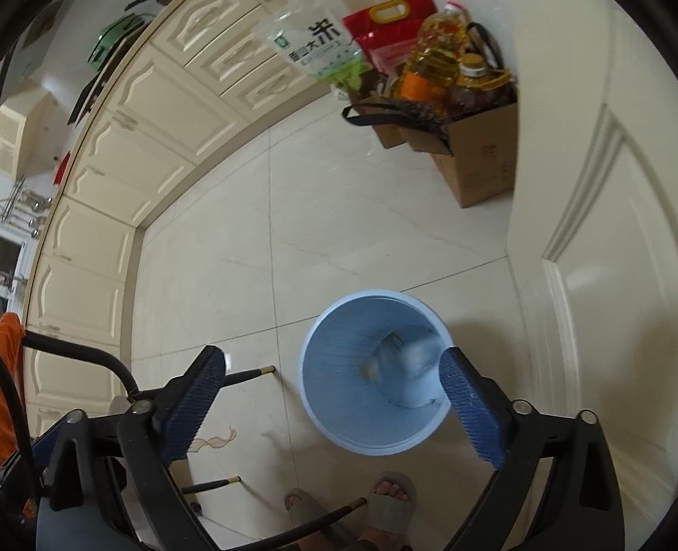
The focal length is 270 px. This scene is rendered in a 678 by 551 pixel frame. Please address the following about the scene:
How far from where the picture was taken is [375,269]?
2.349ft

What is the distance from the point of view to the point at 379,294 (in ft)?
1.31

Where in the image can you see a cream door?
(598, 255)

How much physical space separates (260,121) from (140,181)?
0.80m

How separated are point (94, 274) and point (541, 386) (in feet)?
6.80

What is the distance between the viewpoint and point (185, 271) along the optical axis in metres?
1.14

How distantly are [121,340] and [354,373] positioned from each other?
1.55 metres

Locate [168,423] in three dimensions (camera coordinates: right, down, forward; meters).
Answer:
(-0.055, 0.048, 0.066)

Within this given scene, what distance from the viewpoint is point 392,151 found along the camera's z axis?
2.597 feet

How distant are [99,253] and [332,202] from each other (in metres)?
1.55

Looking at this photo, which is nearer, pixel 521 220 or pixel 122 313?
pixel 521 220

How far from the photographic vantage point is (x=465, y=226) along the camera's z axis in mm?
629

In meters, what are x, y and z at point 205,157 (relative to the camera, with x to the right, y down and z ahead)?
(-0.687, -0.615, 1.203)

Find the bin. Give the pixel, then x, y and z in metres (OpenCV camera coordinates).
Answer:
[333, 422], at (-0.007, 0.238, 0.397)

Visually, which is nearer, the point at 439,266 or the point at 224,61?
the point at 439,266

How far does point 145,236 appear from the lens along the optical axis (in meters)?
1.54

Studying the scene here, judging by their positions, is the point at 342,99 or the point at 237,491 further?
the point at 342,99

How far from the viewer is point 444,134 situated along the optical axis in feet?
1.40

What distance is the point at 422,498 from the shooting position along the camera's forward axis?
47.1 centimetres
